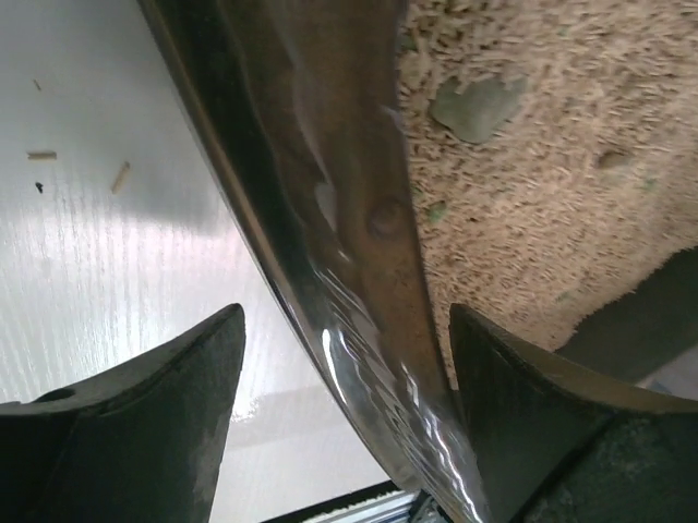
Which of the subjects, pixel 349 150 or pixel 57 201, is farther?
pixel 57 201

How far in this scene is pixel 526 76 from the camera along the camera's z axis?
0.142 metres

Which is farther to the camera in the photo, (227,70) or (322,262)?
(322,262)

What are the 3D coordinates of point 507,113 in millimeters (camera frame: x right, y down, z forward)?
(55, -52, 148)

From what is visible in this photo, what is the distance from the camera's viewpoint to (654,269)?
0.916ft

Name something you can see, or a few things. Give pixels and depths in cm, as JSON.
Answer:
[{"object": "box wall", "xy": [327, 196], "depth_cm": 8.0}, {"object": "litter", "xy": [545, 196], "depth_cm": 18.6}]

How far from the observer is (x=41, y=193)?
0.414ft

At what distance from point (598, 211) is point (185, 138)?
0.191 m

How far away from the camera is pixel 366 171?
7.5cm

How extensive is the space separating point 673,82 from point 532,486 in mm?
181

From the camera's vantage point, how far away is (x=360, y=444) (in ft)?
1.014

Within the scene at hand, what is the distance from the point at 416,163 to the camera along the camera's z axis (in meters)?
0.146

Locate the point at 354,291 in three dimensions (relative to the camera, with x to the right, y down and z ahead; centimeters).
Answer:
(0.1, 0.6, 9.1)

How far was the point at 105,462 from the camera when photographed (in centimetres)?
6.5

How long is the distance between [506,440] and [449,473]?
0.136 feet

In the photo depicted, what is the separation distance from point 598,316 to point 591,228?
9.8 cm

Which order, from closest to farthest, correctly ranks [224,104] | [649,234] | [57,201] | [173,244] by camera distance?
[224,104] → [57,201] → [173,244] → [649,234]

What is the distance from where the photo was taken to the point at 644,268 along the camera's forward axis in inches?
10.62
